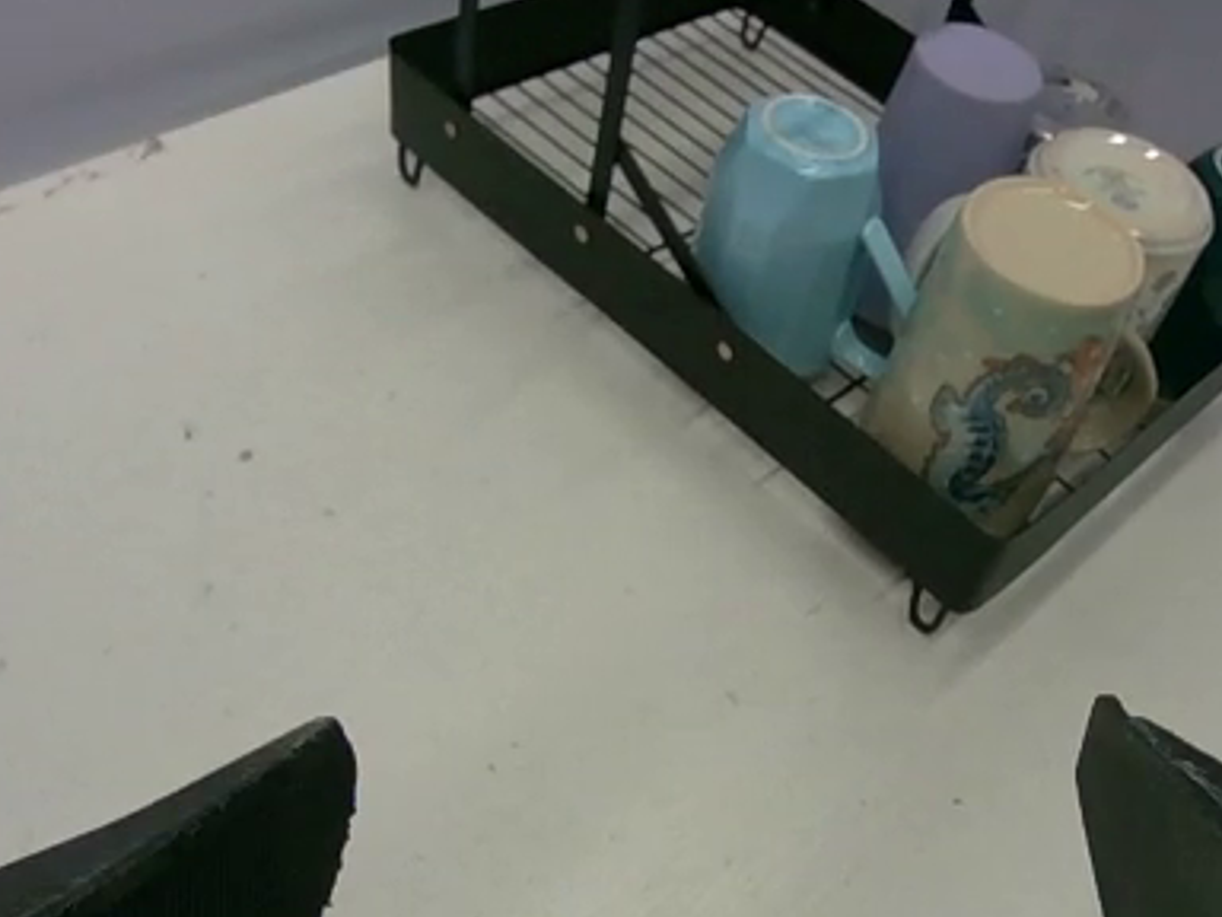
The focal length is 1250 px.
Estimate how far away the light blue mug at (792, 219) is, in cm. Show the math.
Real span ~ 10.4 cm
Opposite edges: (740, 327), (846, 109)
Apparent span = sqrt((846 - 740)**2 + (327 - 109)**2) = 242 px
Depth = focal length * real span / apparent span = 1250 * 10.4 / 242 = 53.7 cm
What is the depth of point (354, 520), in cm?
52.0
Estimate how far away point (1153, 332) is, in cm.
57.1
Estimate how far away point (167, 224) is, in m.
0.598
